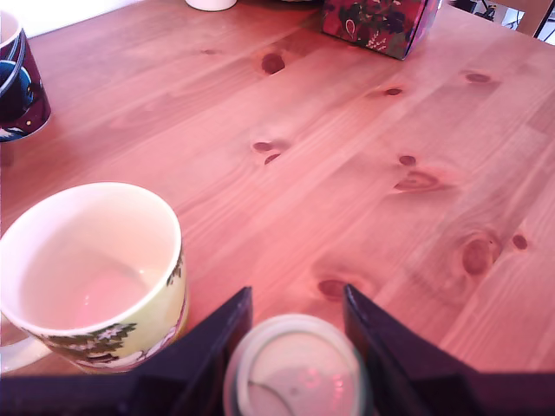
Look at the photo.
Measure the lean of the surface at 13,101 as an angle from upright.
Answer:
7 deg
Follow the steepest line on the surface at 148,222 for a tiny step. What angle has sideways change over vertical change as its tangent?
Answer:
15 deg
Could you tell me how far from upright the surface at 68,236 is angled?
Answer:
8 deg
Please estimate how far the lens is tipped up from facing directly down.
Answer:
40 deg
